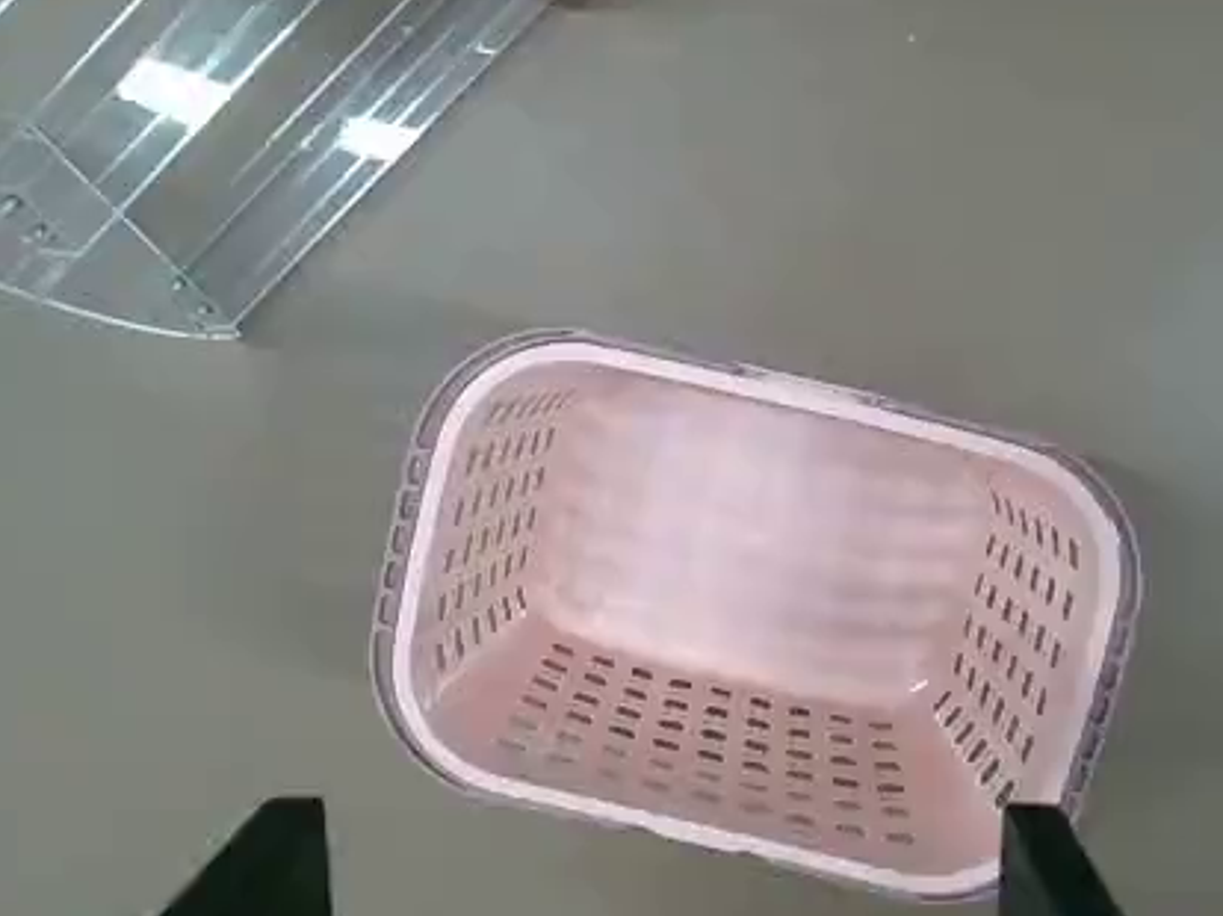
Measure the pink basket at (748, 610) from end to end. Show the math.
Real size ≈ 29.9 cm
Edges: (392, 528), (1111, 699)
Size in pixels = √((1111 − 392)² + (699 − 528)²) = 739 px
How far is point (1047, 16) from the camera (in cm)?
60.2
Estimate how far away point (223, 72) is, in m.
0.612
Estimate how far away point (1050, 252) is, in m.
0.616
